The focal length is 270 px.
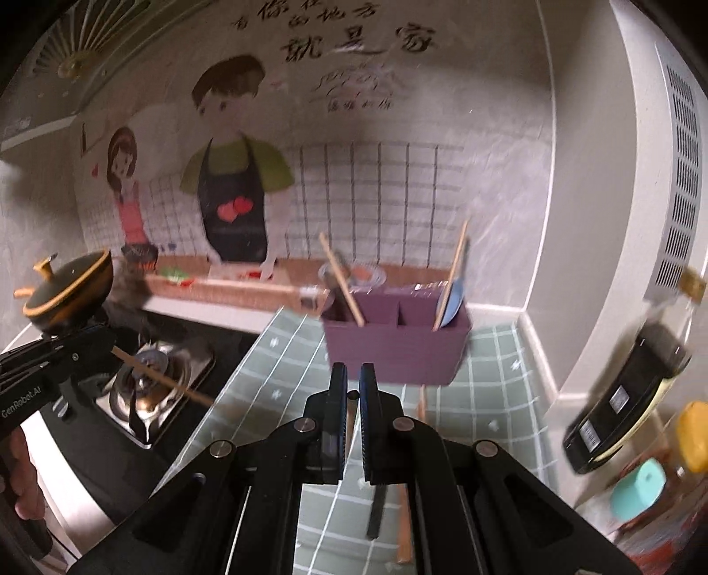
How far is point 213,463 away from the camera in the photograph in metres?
0.06

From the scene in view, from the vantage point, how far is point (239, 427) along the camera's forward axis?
30.9cm

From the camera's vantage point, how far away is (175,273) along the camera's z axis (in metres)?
0.58

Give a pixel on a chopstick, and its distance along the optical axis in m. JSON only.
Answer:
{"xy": [341, 279], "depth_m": 0.386}

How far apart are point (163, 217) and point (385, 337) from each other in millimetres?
567

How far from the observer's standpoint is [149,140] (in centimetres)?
40.7

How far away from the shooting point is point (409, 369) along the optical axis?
1.158 ft

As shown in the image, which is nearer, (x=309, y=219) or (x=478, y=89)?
(x=478, y=89)

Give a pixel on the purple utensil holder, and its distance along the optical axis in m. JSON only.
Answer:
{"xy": [394, 350], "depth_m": 0.338}

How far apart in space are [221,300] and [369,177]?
41.3cm

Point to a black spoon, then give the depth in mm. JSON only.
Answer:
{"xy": [376, 509], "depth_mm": 221}

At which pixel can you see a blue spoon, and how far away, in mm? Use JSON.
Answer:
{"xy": [454, 299], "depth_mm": 354}

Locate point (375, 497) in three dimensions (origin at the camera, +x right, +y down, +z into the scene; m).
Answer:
(0.025, 0.209, 0.233)

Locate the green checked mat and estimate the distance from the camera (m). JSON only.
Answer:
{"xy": [283, 367], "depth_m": 0.409}

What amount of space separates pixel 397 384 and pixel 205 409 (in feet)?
0.92

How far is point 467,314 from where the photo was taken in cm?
33.3

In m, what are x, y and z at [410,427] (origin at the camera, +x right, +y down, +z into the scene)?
(0.018, 0.040, 0.077)

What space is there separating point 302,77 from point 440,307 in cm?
40.5

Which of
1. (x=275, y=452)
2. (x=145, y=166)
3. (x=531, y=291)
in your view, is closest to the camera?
(x=275, y=452)

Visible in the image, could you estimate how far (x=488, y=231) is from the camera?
0.37 meters

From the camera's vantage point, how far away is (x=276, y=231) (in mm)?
460

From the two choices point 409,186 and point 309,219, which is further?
point 309,219
